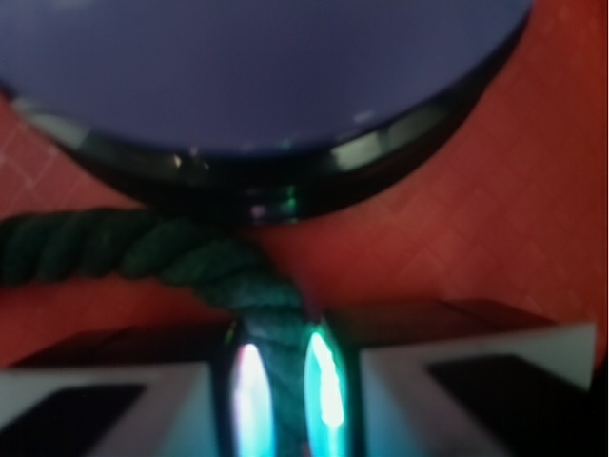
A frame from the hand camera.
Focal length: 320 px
The surface at (315, 265) has a depth from the camera of 6.1 centimetres.
The distance from the camera to the surface at (321, 291) is 6.1 centimetres.
The depth of the surface at (420, 222) is 6.1 centimetres.
Relative to the camera, the surface at (589, 179) sits at a depth of 6.2 centimetres.
From the surface at (390, 240) to the surface at (589, 179) it is 4.8 centimetres.
